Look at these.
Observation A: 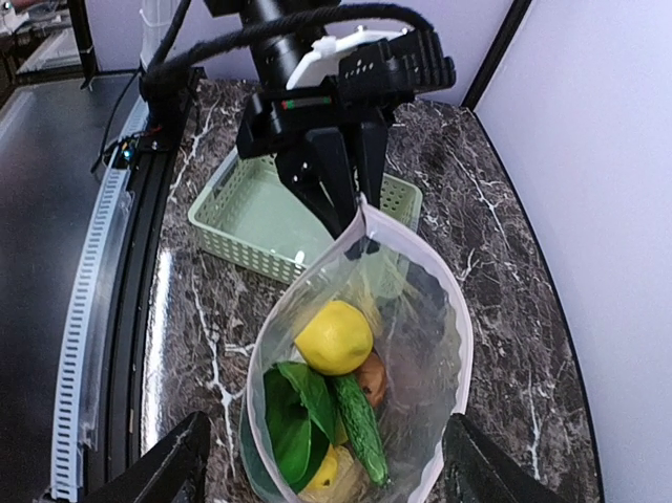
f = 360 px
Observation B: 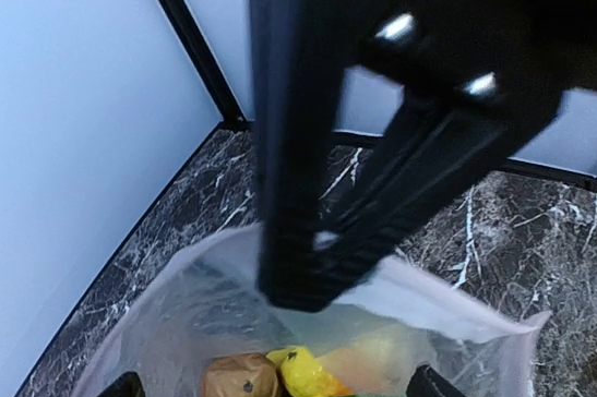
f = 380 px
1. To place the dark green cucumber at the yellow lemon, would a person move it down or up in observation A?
up
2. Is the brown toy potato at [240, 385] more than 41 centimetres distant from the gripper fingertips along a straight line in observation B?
No.
